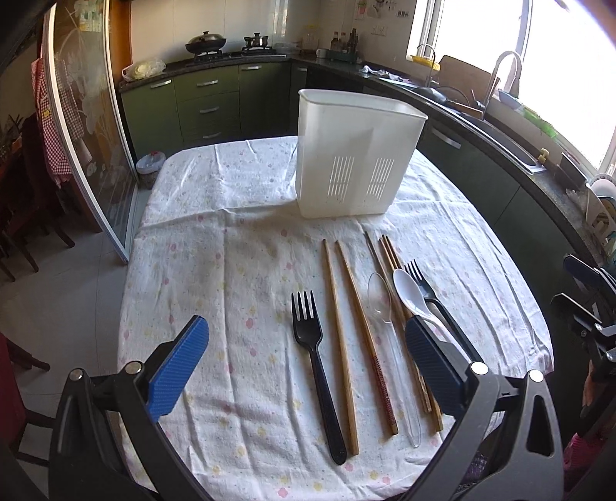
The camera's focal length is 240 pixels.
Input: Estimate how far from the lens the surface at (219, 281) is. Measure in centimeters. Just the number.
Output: 24.2
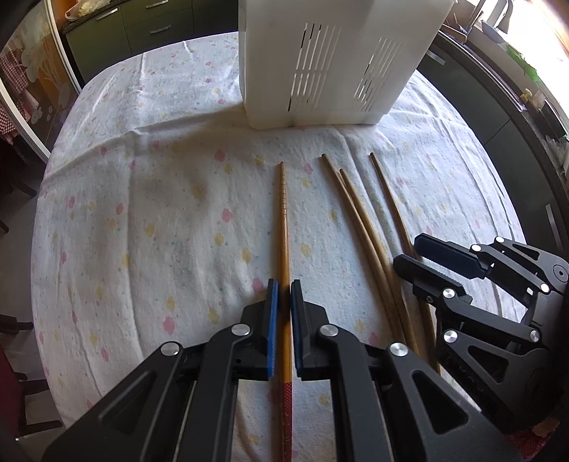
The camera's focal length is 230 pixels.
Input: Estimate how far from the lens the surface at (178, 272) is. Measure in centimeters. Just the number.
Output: 12.4
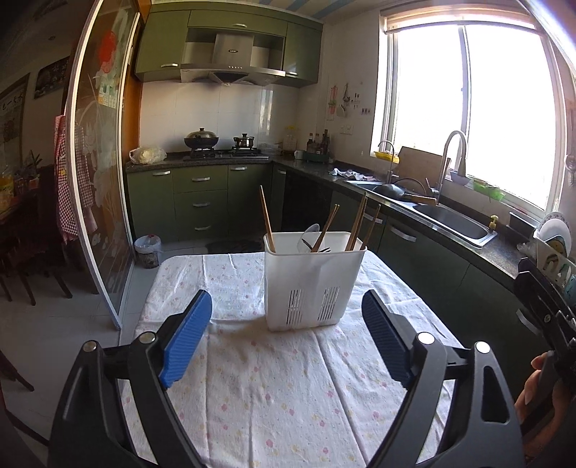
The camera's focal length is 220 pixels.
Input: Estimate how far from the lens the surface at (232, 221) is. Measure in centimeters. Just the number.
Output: 198.5
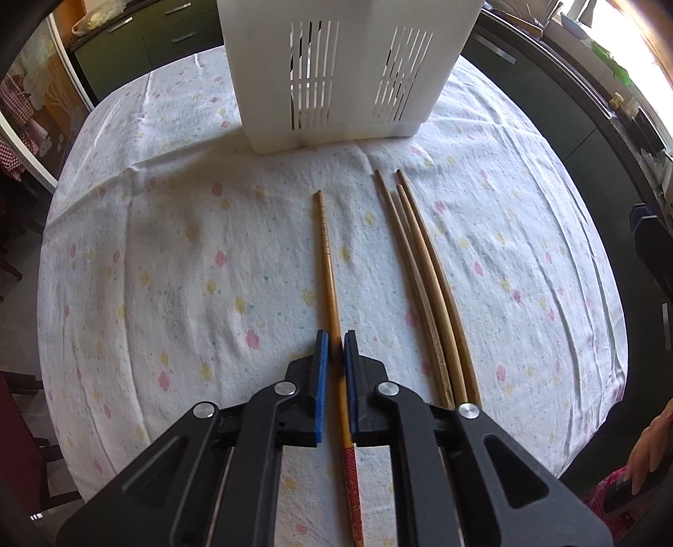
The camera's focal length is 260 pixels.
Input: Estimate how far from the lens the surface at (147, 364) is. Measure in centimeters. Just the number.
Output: 11.4
